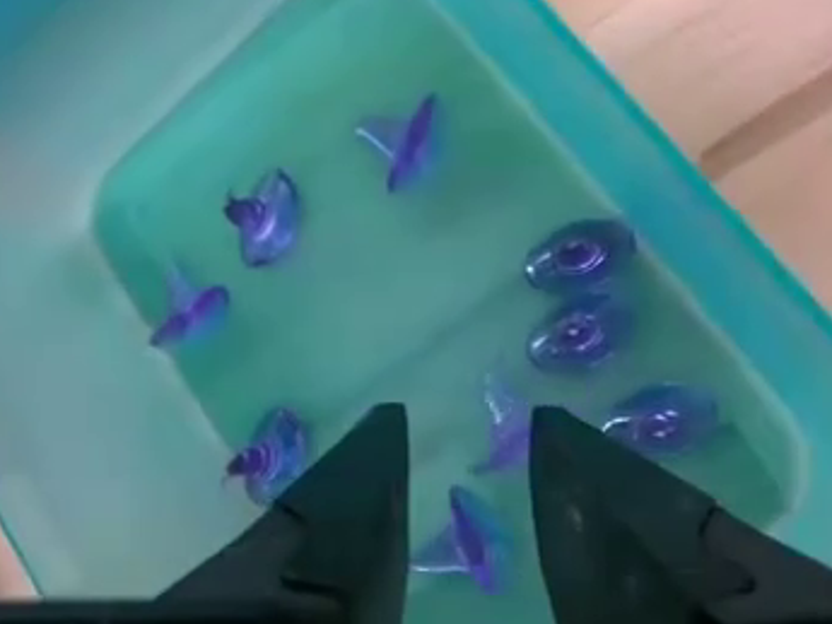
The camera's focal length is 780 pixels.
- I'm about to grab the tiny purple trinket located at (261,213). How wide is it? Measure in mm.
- Close to 17 mm.
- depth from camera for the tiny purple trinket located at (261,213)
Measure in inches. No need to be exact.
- 8 in from the camera.
